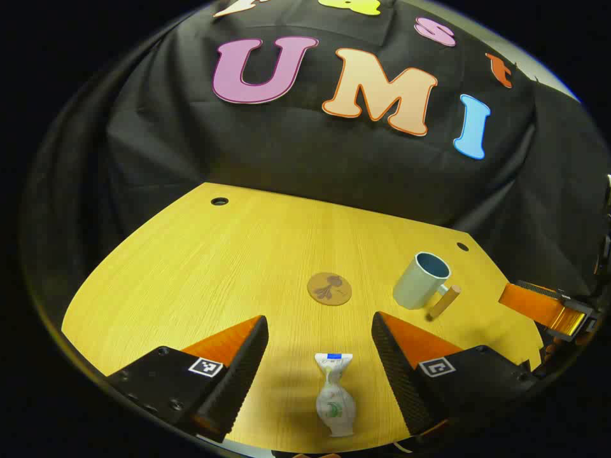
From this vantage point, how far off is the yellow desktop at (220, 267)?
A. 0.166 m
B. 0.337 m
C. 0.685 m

B

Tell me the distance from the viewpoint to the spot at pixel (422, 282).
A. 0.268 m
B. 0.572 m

A

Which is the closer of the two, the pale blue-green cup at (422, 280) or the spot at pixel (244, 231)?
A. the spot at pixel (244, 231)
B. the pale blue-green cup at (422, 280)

B

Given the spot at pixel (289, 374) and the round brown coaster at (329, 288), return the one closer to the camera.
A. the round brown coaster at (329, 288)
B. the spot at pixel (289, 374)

B

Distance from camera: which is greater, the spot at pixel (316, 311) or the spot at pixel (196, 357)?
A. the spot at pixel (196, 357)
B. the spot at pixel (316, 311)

B

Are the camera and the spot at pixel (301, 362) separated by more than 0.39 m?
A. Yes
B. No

B

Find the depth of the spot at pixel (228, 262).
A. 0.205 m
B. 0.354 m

B

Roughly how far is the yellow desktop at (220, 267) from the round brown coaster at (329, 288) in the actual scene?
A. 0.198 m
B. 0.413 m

A

